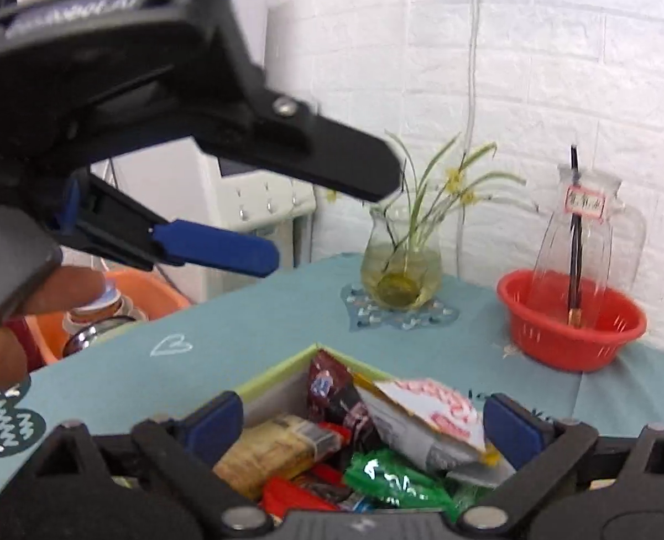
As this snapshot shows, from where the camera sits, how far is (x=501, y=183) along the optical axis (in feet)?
1.755

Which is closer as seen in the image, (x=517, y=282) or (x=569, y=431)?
(x=569, y=431)

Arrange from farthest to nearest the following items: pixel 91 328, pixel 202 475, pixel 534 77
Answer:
pixel 91 328, pixel 534 77, pixel 202 475

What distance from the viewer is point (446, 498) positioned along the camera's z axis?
0.158 meters

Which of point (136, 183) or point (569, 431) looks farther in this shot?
point (136, 183)

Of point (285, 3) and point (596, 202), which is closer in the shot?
point (596, 202)

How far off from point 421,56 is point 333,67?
0.179 meters

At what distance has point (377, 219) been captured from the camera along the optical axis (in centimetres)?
53.5

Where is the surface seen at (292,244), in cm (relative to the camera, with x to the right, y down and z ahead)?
(-8.0, -5.1, 82.8)

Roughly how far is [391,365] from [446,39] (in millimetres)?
477

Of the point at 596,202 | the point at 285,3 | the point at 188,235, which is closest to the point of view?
the point at 188,235

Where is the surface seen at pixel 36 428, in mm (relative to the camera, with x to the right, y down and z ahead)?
(-281, 139, 290)

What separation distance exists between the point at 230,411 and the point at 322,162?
0.075 metres

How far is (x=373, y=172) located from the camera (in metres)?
0.108

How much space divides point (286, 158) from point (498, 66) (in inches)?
20.96

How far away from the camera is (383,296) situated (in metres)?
0.532

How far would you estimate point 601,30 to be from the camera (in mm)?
381

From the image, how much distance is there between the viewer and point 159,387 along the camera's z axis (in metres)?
0.367

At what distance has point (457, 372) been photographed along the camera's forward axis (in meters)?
0.401

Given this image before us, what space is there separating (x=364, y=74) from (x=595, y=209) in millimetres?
442

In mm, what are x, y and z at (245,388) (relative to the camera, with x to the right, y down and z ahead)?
(-52, 69, 233)

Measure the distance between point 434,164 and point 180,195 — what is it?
41.3 cm

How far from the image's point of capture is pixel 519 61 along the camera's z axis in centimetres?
47.3
